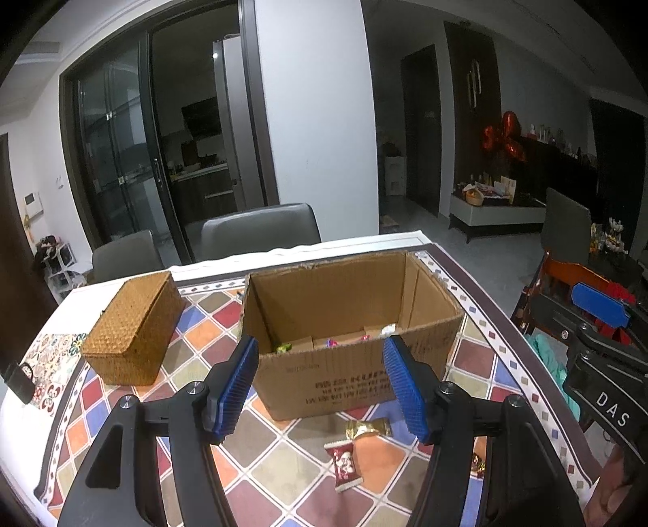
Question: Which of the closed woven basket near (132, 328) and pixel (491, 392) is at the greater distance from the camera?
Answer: The closed woven basket near (132, 328).

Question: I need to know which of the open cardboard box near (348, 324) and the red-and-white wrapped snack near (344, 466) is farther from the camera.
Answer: The open cardboard box.

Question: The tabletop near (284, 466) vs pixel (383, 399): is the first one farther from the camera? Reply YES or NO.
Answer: NO.

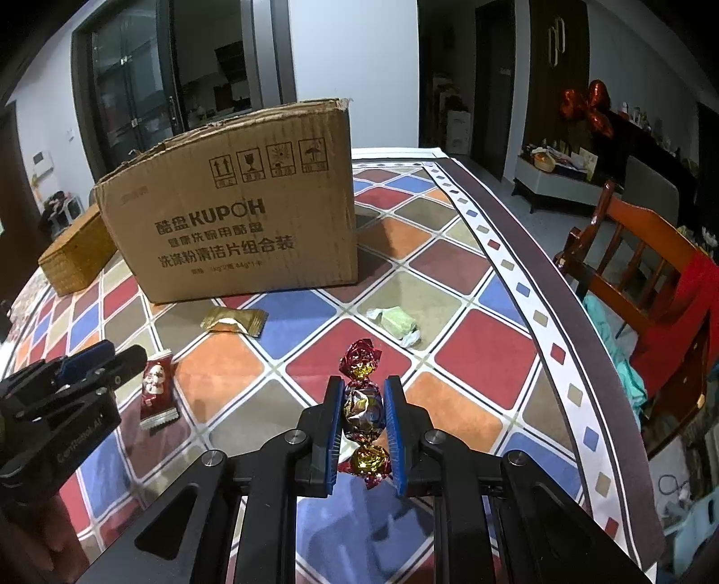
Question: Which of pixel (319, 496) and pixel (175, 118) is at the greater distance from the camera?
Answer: Pixel (175, 118).

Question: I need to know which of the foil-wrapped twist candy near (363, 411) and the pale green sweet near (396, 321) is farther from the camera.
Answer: The pale green sweet.

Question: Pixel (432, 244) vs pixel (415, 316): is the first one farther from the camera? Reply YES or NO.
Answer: YES.

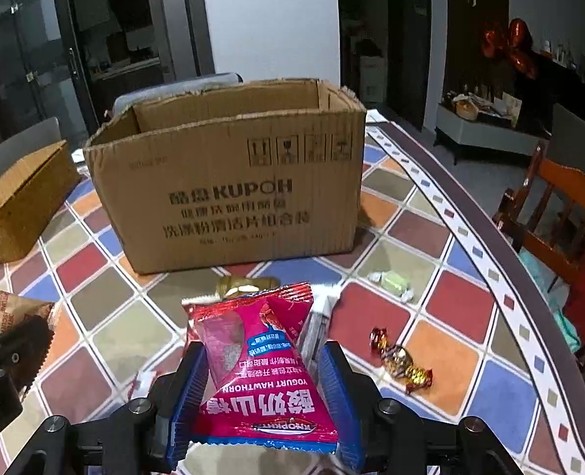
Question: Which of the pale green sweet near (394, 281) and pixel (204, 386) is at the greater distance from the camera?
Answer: The pale green sweet near (394, 281).

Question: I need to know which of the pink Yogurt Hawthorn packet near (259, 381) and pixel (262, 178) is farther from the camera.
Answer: Pixel (262, 178).

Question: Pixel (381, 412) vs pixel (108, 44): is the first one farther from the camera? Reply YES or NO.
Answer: NO.

